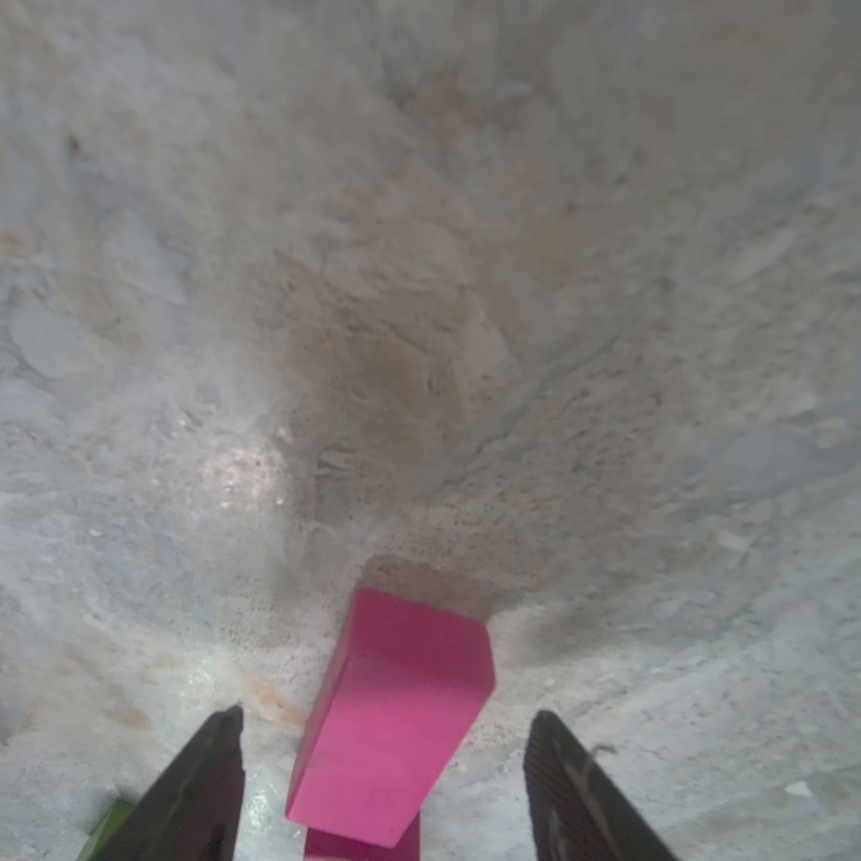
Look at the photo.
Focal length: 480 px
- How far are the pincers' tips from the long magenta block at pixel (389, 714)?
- 0.2cm
